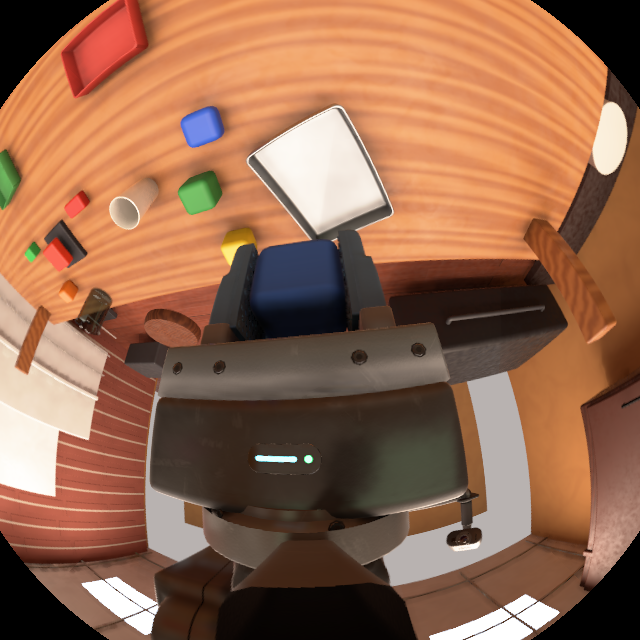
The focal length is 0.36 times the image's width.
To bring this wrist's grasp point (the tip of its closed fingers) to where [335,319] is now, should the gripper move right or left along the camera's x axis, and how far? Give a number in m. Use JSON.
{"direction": "right", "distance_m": 0.017}

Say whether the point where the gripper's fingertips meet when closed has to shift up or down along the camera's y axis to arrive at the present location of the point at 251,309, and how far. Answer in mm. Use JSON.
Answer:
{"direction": "down", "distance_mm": 28}

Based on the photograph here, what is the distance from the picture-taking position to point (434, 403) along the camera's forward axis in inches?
2.09

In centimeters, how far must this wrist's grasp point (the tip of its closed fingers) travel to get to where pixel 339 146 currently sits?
19.4

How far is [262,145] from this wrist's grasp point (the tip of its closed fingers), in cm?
17.3

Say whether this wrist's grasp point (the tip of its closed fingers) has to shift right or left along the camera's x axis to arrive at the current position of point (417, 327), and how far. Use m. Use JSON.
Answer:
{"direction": "right", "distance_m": 0.041}

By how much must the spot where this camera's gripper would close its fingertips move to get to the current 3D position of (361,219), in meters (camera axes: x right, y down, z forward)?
(0.068, -0.106, 0.169)

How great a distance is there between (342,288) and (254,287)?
1.49 inches

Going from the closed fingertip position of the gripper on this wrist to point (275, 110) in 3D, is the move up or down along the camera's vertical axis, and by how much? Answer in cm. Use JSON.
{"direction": "up", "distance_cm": 19.5}

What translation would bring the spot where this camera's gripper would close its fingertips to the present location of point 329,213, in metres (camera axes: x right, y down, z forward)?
(0.024, -0.115, 0.170)

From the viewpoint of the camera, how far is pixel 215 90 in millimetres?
141

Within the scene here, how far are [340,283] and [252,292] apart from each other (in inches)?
1.50

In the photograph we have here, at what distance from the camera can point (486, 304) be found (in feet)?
4.127

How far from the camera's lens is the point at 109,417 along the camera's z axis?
1855 millimetres

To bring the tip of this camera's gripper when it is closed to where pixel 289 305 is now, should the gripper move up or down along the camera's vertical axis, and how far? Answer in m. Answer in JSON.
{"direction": "down", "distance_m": 0.027}

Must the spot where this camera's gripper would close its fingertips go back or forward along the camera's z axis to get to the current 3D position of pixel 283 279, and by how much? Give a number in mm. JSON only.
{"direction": "back", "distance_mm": 31}

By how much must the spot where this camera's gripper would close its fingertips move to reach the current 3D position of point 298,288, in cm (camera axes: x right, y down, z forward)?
(0.2, 2.0, -3.4)

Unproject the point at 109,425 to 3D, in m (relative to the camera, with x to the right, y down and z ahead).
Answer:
(-2.644, 1.325, 1.819)

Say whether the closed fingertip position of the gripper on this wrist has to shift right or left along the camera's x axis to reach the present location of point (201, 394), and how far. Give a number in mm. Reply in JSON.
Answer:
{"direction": "left", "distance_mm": 26}

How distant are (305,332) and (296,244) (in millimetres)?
43
